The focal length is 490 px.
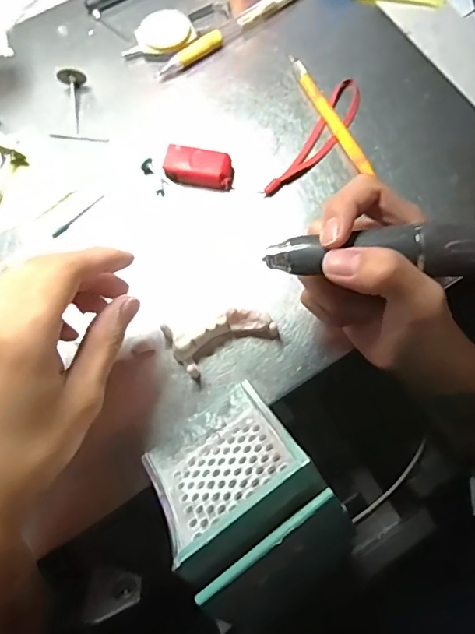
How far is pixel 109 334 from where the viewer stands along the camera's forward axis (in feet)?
0.802

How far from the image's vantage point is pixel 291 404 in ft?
1.296

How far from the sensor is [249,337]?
30.6 cm

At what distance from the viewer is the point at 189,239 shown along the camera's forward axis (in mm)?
326

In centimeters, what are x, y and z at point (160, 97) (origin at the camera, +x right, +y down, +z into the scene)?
(-5.6, -16.3, 36.3)

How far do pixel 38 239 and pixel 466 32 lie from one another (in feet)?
1.174

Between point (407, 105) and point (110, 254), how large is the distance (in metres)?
0.247

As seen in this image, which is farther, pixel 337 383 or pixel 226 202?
pixel 337 383

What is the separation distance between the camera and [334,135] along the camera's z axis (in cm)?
33.5

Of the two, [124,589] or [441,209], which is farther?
[441,209]

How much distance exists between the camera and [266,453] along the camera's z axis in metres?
0.251

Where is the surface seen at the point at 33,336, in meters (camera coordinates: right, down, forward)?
(-0.080, 0.007, 0.203)

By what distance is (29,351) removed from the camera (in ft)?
0.659

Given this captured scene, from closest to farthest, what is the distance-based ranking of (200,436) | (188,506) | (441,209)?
(188,506)
(200,436)
(441,209)

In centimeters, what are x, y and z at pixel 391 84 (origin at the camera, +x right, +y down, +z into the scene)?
(11.6, -17.6, 35.1)

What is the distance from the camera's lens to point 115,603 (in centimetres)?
26.5

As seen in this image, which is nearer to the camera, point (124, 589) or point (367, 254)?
point (367, 254)

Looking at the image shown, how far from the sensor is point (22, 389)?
0.654 feet

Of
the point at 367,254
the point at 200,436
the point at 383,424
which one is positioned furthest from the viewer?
the point at 383,424

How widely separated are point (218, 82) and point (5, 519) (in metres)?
0.311

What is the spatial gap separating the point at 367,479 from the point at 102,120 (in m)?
0.339

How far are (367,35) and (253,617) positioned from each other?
1.494ft

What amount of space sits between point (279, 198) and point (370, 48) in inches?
5.93
